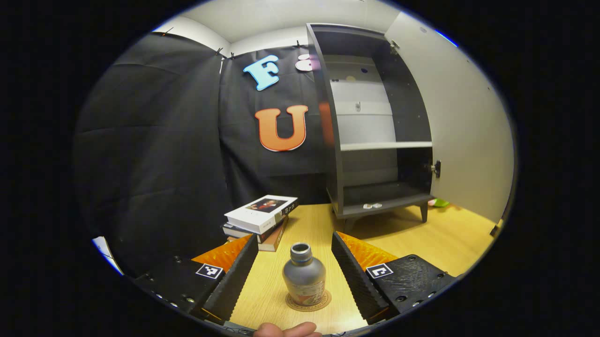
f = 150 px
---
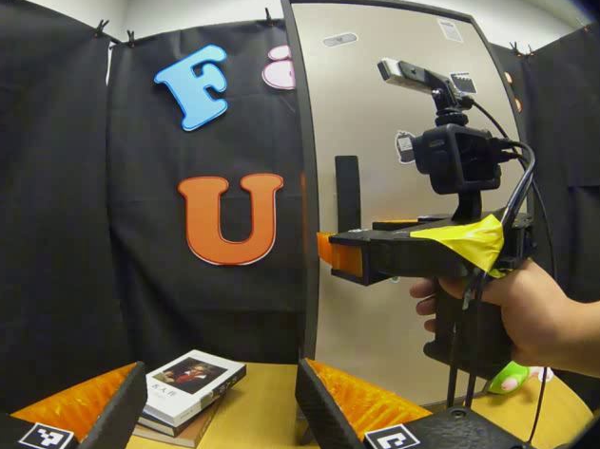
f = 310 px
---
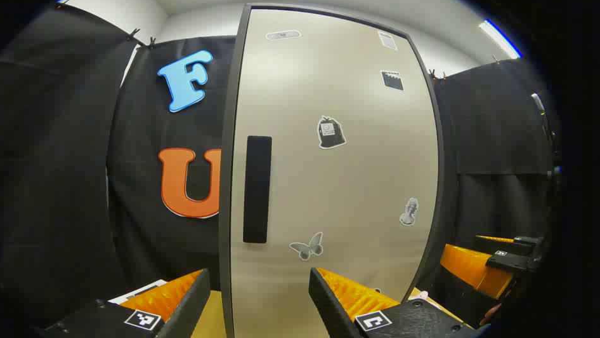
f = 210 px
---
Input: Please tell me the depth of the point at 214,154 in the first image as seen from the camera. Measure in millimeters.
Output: 747 mm.
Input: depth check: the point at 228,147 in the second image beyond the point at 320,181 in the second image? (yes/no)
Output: Yes.
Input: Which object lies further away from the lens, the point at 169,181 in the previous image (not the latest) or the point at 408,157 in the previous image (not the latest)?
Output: The point at 169,181 in the previous image (not the latest).
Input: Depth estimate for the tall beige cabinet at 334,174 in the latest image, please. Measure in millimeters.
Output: 275 mm.
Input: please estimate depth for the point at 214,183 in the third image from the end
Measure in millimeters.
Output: 743 mm.
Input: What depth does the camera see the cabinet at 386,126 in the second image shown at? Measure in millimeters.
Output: 395 mm.
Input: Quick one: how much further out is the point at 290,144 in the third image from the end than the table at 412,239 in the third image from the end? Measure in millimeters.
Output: 480 mm.
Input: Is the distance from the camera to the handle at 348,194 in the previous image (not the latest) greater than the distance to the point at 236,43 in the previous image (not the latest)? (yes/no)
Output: No.
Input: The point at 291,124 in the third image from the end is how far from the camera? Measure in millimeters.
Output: 796 mm.
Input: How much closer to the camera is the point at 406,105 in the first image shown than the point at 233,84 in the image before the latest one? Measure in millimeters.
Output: 461 mm.
